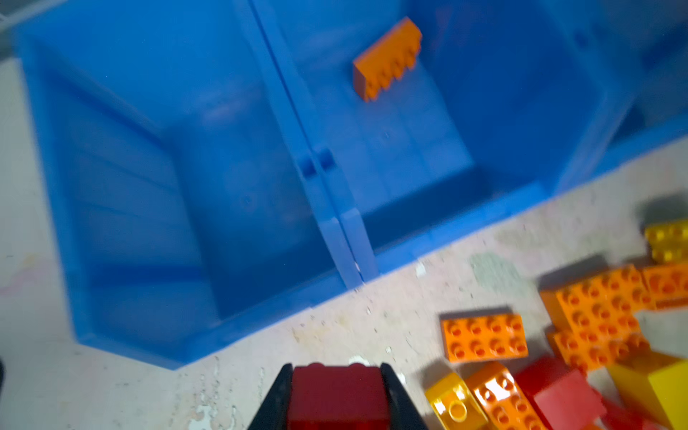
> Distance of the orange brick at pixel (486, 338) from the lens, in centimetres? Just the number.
19.9
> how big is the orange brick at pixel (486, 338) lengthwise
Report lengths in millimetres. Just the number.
64
